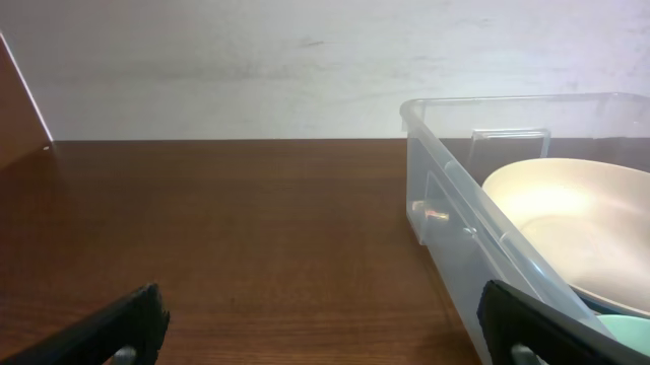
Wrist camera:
How far does the TCP still need to travel forward to reach the level of the large bowl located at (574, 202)? Answer in a sentence.
The remaining forward travel before the fingers are even with the large bowl is 0.232 m.

Would lining up on the large bowl mean heading right? Reply YES or NO.
YES

